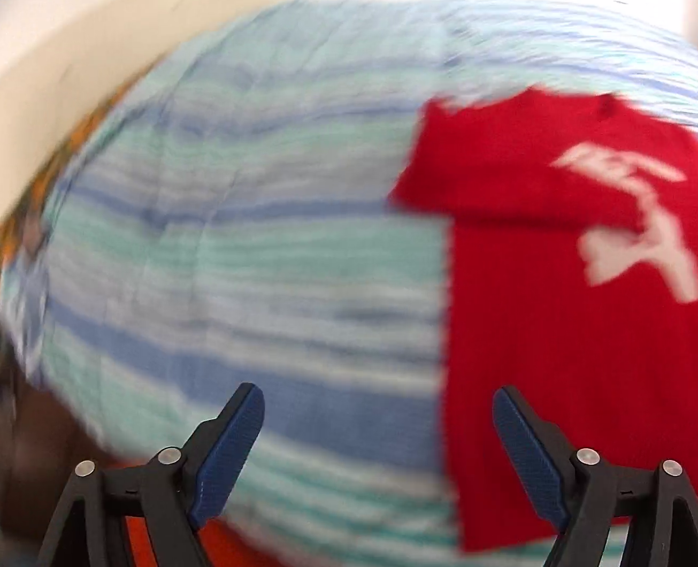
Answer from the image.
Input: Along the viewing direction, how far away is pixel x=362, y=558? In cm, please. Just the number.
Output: 13.8
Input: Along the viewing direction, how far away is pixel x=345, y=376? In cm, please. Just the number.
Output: 21.3
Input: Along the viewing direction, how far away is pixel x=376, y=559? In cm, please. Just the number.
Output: 13.6
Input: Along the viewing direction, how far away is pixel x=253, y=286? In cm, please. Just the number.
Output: 28.8
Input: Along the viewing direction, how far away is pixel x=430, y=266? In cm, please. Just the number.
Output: 24.4
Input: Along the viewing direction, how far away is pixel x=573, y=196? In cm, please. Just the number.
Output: 23.6
